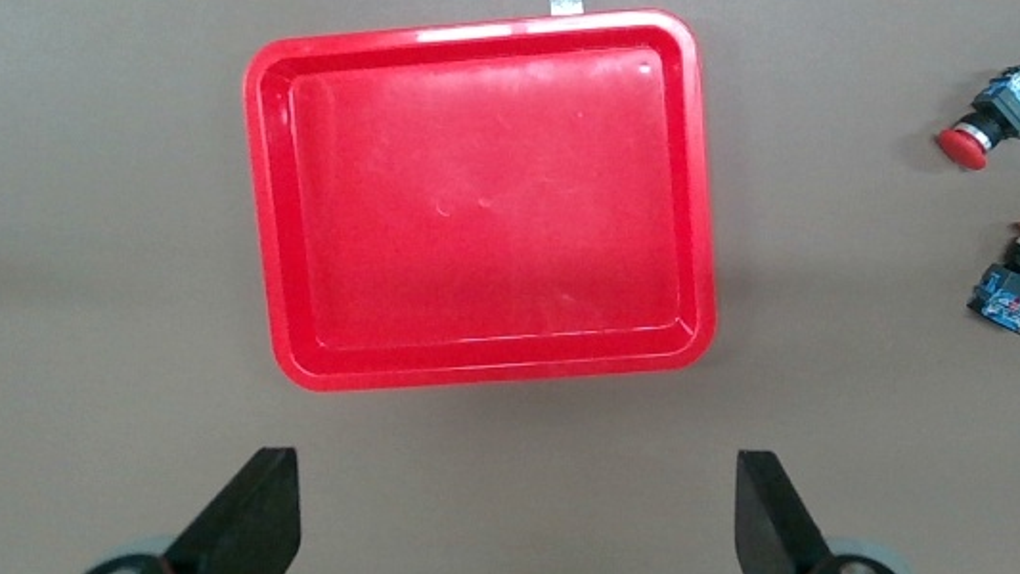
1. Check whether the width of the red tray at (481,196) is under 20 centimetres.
no
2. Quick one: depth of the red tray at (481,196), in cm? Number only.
57.1
